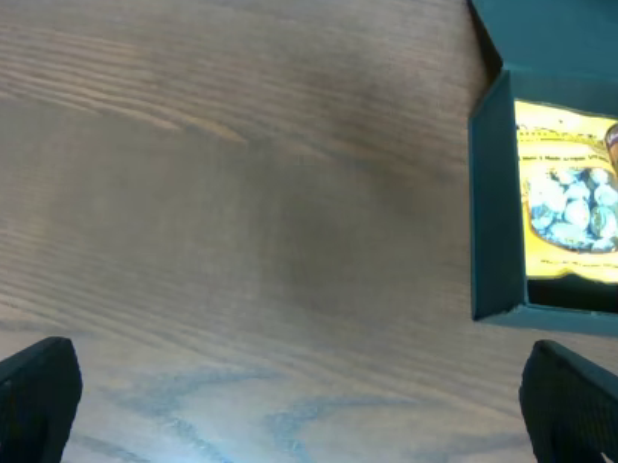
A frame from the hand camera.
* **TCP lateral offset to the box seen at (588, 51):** 24.2 centimeters to the right.
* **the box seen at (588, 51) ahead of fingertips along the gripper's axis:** 34.0 centimeters.
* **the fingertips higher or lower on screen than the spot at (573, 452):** Higher.
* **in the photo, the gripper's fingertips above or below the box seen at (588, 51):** Below.
